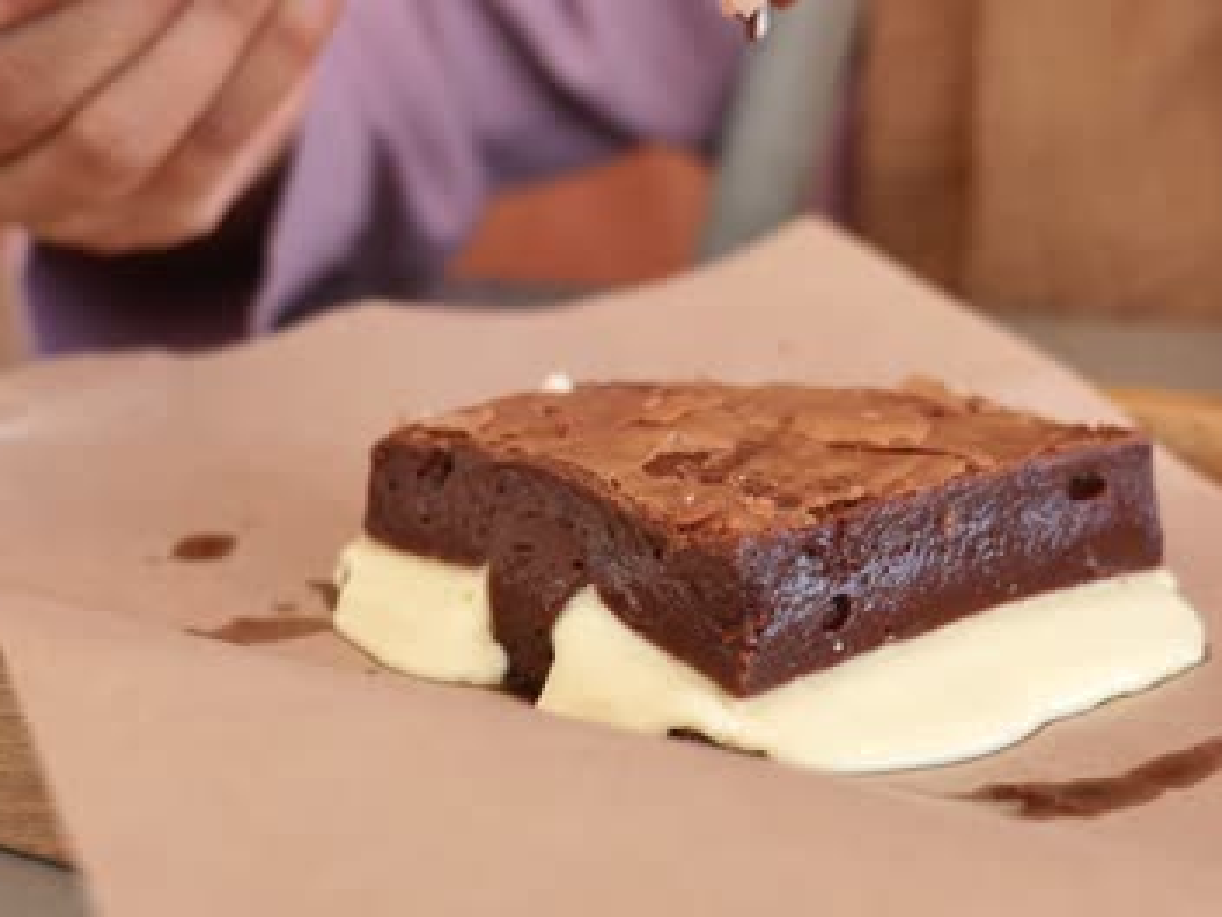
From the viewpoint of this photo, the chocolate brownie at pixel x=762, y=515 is 37 cm away.
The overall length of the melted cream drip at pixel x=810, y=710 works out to 10 cm.
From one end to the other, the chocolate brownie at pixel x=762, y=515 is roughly 10 cm.
